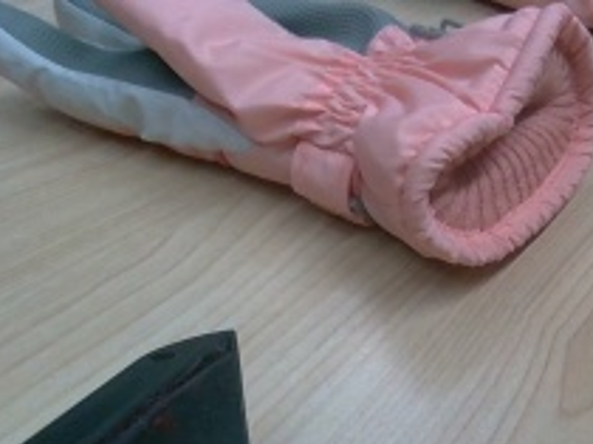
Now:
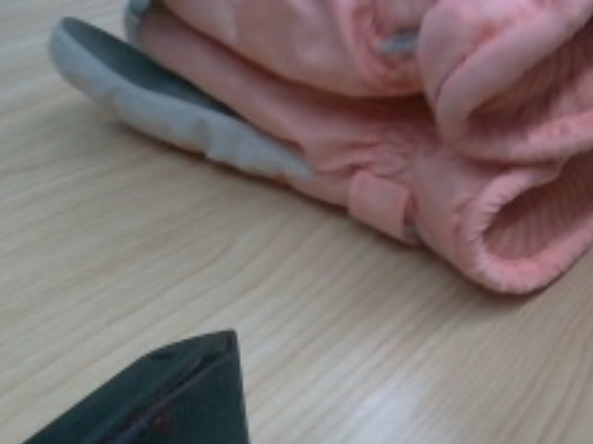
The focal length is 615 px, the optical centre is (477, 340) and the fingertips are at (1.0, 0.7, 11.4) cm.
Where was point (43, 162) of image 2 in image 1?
out of view
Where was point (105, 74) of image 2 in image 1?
[27, 56]
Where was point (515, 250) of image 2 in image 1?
[467, 220]
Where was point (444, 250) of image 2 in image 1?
[390, 220]
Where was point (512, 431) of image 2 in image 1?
[464, 425]
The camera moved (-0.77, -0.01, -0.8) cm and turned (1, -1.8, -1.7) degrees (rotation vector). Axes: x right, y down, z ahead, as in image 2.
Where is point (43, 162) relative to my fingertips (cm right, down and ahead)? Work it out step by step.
Same point in image 1: out of view, so can't triangulate
Depth ≈ 22.4 cm
Right of the camera ≈ -16.0 cm
Down from the camera ≈ -6.5 cm
Offset = (right, down, depth) − fingertips = (-16.0, -6.5, 22.4) − (1.0, 0.7, 11.4) = (-17.0, -7.2, 11.0) cm
Would the fingertips close on that exact spot? no
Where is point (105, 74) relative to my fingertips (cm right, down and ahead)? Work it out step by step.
Same point in image 1: (27, 56)
Lens distortion: small
With the camera's turn undone = (27, 56) rotated by (-1, 1.8, 1.7) degrees = (68, 62)
Parallax in x = 68 − 105 = -37 px
Pixels from centre = 68 − 477 = -409 px
Depth = (focal length × move right − pixels from centre × move ahead) / parallax = (615 × (-0.77) − (-409) × (-0.8)) / (-37) = (-473.55 − 327.2) / (-37) = -800.75 / (-37) = 21.6 cm
Right of the camera = (x − centre x) × depth / focal length = (105 − 477) × 21.6 / 615 = -13.1 cm
Down from the camera = (y − centre y) × depth / focal length = (74 − 340) × 21.6 / 615 = -9.3 cm
Offset = (right, down, depth) − fingertips = (-13.1, -9.3, 21.6) − (1.0, 0.7, 11.4) = (-14.1, -10.0, 10.2) cm
Would the fingertips close on that exact spot? no
